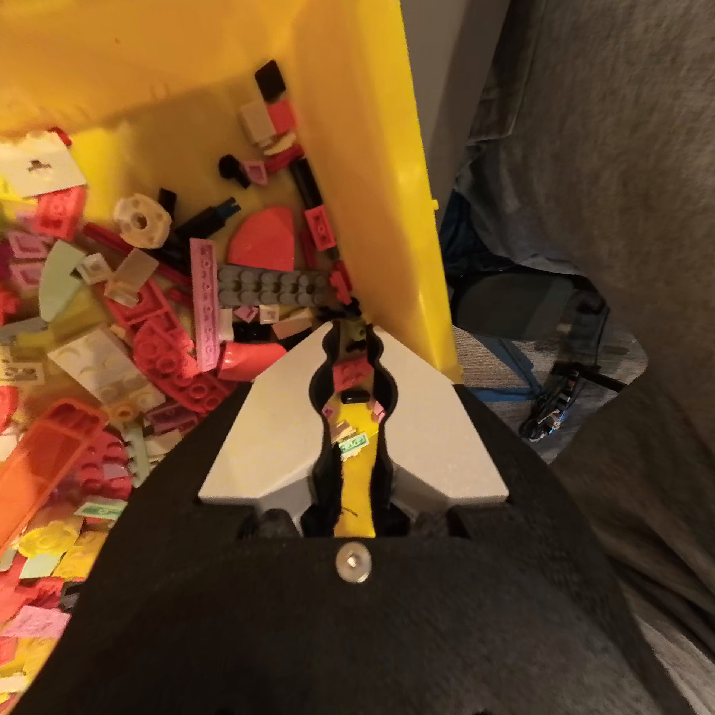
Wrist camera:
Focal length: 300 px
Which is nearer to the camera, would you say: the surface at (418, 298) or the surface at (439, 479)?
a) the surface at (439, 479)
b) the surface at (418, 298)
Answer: a
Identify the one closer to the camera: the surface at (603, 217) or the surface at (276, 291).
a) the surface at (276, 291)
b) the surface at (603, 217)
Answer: a
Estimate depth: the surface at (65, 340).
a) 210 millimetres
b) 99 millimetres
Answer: b
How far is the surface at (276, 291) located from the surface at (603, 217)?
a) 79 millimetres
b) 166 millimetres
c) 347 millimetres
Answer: b
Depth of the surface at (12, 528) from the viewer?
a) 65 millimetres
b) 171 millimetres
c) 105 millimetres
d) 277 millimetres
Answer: c
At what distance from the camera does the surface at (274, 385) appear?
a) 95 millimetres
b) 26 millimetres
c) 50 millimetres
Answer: a
